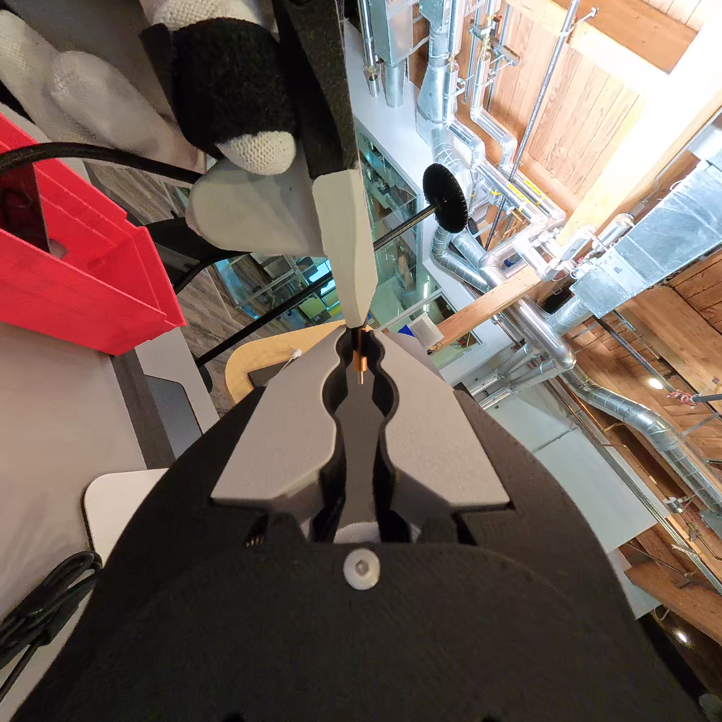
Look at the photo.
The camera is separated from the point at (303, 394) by 9 centimeters.
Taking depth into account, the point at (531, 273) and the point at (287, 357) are 295 centimeters apart.
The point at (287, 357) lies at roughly 35 centimeters from the camera.
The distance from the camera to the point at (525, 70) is 257 centimeters.
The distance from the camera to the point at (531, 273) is 270 centimeters.
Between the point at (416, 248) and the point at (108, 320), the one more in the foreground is the point at (108, 320).
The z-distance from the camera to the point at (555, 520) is 6 centimeters.
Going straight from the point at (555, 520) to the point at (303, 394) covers 7 centimeters.
